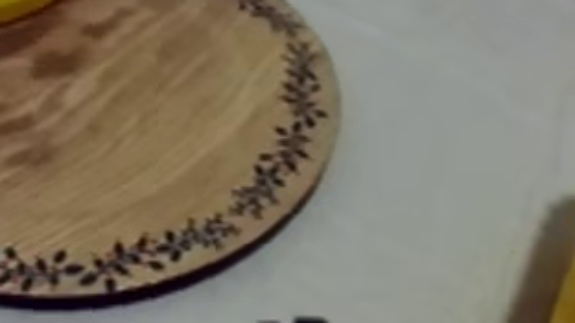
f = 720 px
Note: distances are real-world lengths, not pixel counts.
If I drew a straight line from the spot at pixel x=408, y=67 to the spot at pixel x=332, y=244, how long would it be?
0.167 m

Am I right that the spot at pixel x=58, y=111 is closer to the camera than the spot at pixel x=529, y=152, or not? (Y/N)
Y

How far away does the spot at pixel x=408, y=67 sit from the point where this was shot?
0.472 m

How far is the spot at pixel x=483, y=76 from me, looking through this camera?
0.486 m

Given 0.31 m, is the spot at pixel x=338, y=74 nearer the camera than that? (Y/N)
N

